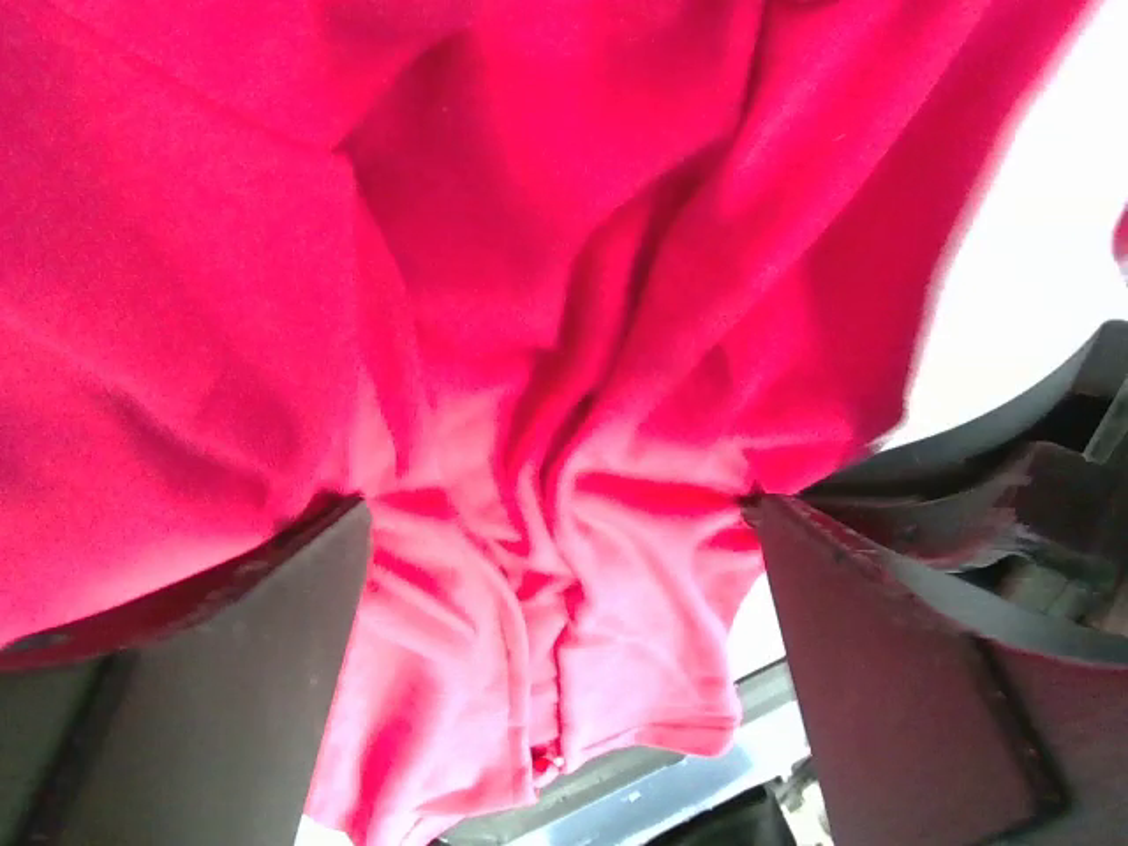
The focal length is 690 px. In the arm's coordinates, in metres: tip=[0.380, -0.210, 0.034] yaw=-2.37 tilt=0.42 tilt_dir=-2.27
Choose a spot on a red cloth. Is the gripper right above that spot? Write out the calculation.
Red cloth: pixel (554, 274)
Spot straight below the gripper: (533, 457)
Gap right in the image: about 0.007 m
Gap up in the image: about 0.047 m
Image right, in the arm's axes = (cos(yaw), sin(yaw)) = (cos(-2.37), sin(-2.37)) = (-0.717, -0.697)
Image up, in the arm's axes = (-sin(yaw), cos(yaw)) = (0.697, -0.717)
Move = gap right * image right + gap up * image up = 0.007 * (-0.717, -0.697) + 0.047 * (0.697, -0.717) = (0.028, -0.039) m
Goal = tip + move = (0.380, -0.210) + (0.028, -0.039) = (0.408, -0.249) m
Length of the move = sqrt(0.028^2 + (-0.039)^2) = 0.048 m
Lined up (within 0.02 m)? 0.048 >= 0.02, so no
